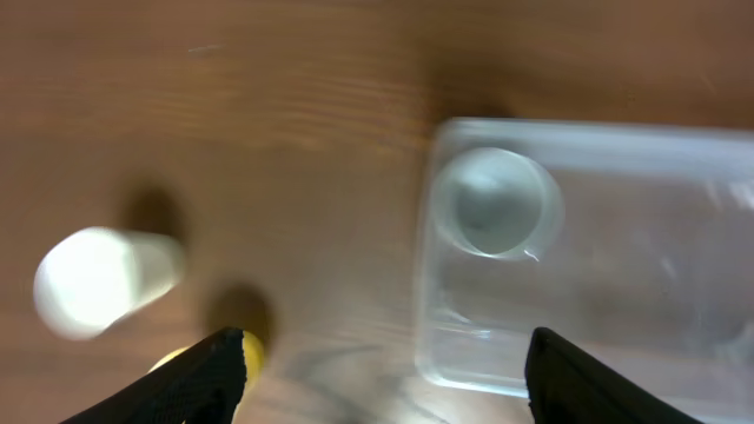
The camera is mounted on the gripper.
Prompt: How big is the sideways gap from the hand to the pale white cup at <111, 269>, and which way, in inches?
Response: left 8.5in

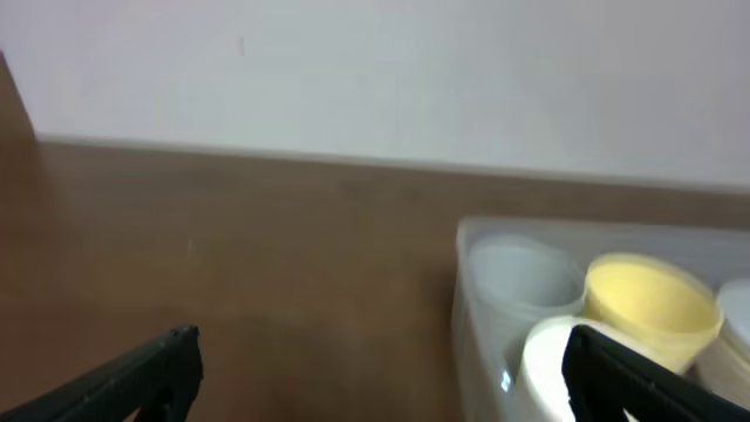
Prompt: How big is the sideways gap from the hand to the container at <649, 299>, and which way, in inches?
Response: right 7.4in

